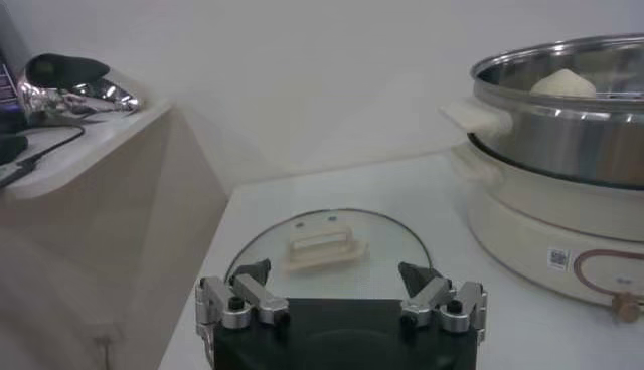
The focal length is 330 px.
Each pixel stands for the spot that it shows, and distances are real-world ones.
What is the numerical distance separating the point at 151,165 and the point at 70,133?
21.5 cm

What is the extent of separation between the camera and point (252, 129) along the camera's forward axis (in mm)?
676

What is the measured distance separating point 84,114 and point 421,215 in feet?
1.951

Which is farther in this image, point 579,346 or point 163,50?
point 163,50

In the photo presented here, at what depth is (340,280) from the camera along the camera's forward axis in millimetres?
435

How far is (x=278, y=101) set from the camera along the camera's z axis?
65.0 cm

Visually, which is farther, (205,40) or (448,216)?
(205,40)

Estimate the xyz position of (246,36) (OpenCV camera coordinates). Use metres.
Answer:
(-0.140, -0.270, 0.595)

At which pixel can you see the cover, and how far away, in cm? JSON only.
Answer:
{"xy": [320, 249], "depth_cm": 44.1}

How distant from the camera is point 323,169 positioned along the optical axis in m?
0.717

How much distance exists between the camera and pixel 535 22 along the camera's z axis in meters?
0.591

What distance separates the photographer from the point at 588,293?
33.1 centimetres

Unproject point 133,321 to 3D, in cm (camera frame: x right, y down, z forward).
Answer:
(-53.0, 37.6, 91.3)

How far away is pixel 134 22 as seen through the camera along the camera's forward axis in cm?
58.1

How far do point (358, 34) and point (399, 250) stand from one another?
15.36 inches

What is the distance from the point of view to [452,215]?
514 mm

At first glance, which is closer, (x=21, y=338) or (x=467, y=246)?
(x=467, y=246)

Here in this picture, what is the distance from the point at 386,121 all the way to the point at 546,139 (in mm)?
399
